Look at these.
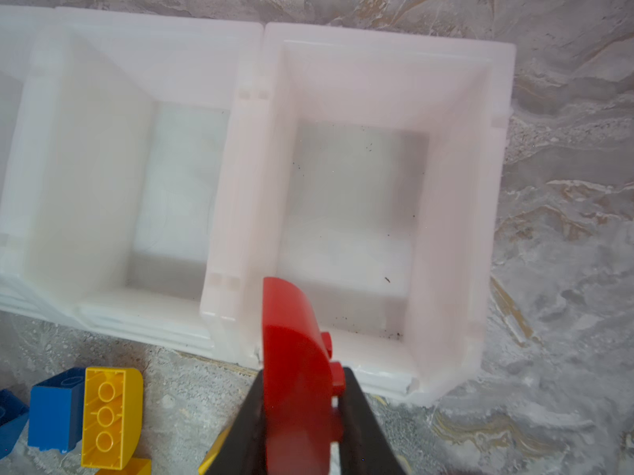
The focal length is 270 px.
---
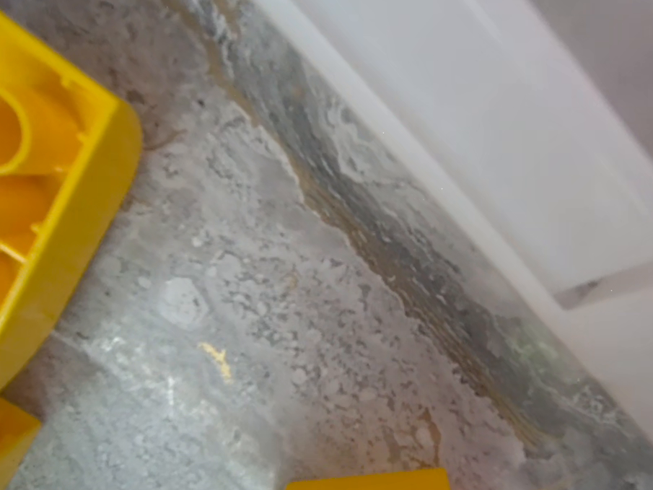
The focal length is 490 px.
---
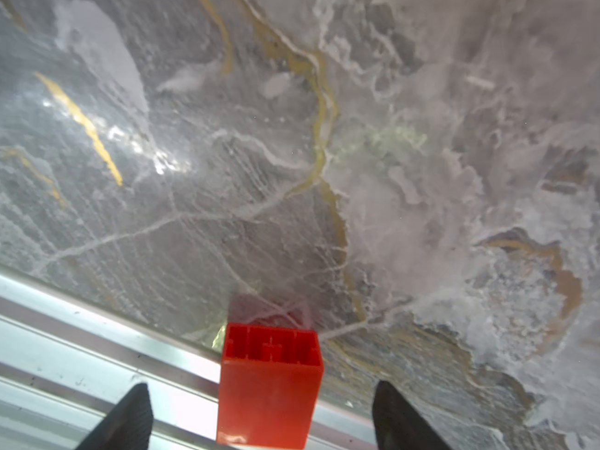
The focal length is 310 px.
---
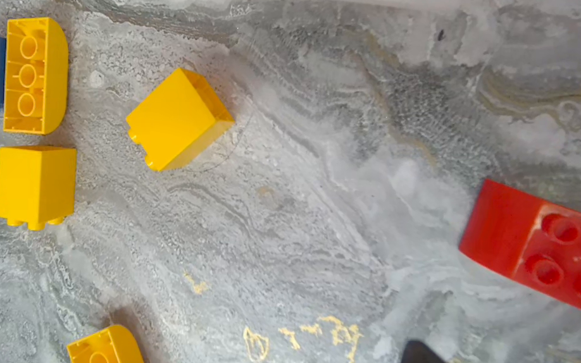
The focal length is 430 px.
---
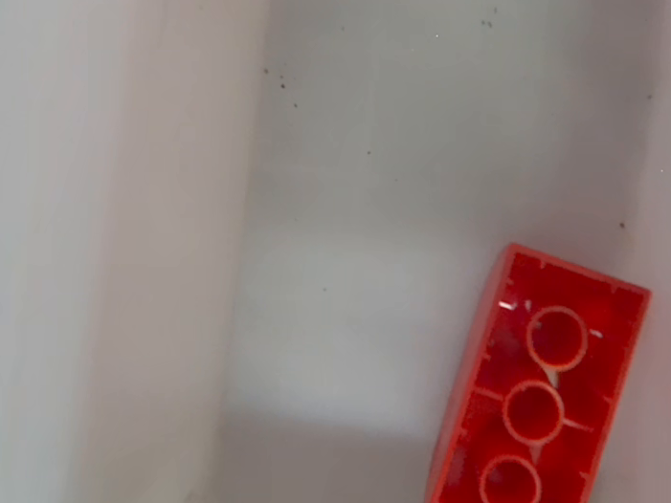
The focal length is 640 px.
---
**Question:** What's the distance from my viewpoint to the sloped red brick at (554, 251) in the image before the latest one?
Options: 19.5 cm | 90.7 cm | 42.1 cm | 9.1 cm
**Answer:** 19.5 cm

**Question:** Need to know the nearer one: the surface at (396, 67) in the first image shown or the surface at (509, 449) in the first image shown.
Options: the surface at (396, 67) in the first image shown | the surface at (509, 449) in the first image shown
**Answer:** the surface at (396, 67) in the first image shown

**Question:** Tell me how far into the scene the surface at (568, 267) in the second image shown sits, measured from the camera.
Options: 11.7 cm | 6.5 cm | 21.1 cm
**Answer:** 6.5 cm

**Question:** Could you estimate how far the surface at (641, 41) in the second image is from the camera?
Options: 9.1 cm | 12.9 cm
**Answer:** 9.1 cm

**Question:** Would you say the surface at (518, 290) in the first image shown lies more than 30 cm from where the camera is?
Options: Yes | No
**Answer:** No

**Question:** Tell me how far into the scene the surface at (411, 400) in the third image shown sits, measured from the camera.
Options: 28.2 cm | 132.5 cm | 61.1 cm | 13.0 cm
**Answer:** 13.0 cm

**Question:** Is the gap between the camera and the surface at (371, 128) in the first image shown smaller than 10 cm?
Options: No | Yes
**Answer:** No

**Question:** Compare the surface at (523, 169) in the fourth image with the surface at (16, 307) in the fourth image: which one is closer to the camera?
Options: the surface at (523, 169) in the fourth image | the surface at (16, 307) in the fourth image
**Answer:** the surface at (523, 169) in the fourth image

